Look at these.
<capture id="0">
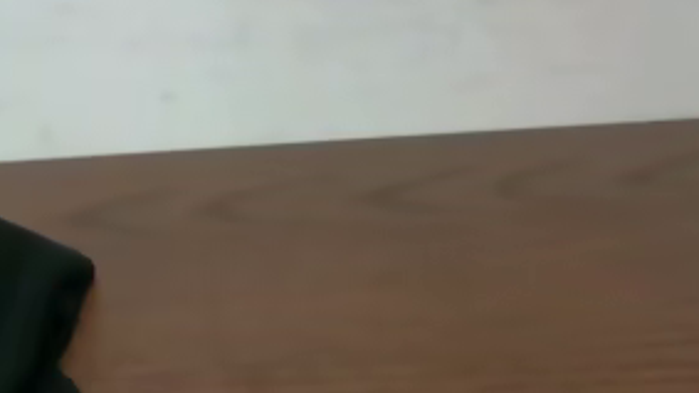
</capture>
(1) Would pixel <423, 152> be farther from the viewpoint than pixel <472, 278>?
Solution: yep
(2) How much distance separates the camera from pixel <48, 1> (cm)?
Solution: 54.7 cm
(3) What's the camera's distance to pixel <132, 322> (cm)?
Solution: 41.0 cm
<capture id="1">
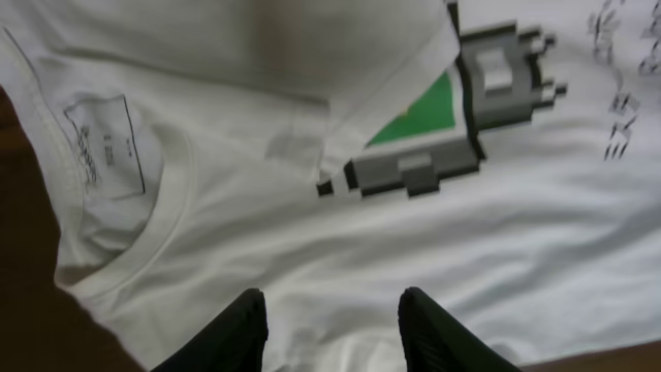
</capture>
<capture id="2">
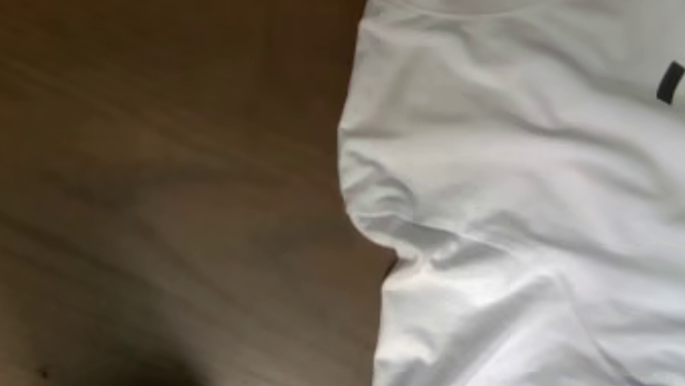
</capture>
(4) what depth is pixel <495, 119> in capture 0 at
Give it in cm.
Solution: 65.9 cm
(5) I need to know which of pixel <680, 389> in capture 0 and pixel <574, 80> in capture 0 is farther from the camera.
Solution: pixel <574, 80> in capture 0
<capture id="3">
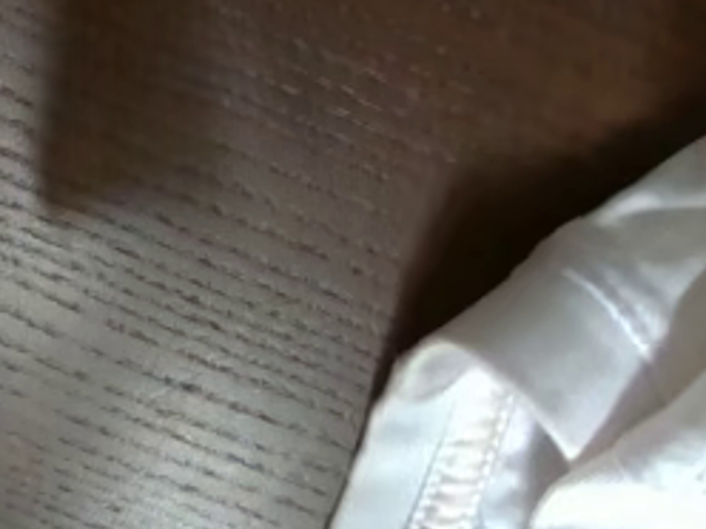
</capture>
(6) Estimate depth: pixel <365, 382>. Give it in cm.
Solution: 15.1 cm
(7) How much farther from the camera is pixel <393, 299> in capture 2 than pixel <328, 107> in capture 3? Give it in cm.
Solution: 23.0 cm
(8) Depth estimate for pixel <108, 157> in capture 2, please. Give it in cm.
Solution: 35.9 cm
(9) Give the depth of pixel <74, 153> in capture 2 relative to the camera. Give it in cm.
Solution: 35.8 cm
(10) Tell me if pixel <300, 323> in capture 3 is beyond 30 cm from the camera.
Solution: nope
